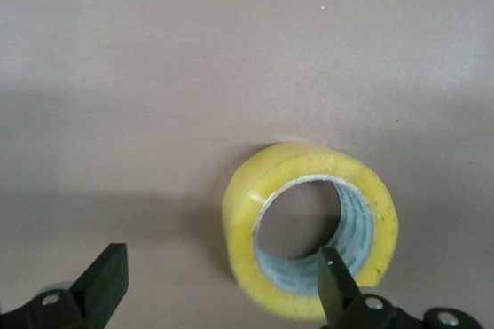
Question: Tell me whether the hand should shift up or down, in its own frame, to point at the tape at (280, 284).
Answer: Down.

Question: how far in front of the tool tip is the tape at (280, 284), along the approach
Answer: Approx. 4 centimeters.

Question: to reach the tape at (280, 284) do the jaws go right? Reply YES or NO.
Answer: YES.

